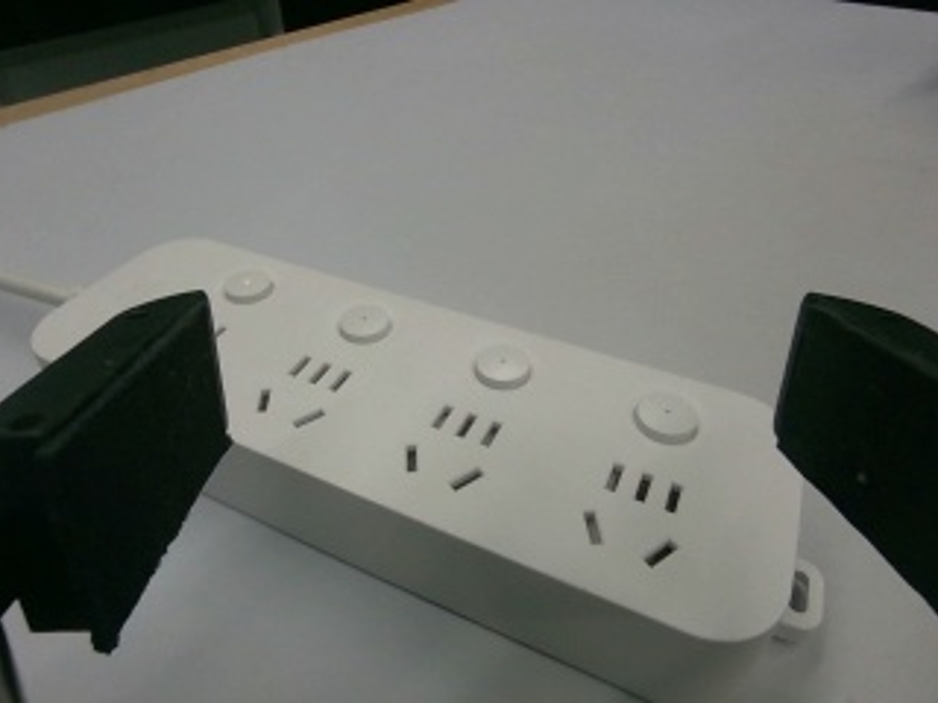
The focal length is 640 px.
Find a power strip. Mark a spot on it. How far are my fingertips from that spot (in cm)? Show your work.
Where the fingertips would meet: pixel (511, 363), depth: about 11.2 cm
Power strip: pixel (561, 487), depth: about 13.9 cm
Forward = object depth - fingertip depth = 13.9 - 11.2 = 2.7 cm
Right of the fingertips: about 1.3 cm
Down from the fingertips: about 2.8 cm
Total distance = sqrt(forward^2 + right^2 + down^2) = sqrt(2.7^2 + 1.3^2 + 2.8^2) = 4.1 cm
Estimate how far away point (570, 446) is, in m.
0.148
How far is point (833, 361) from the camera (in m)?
0.084
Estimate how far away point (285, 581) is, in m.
0.157
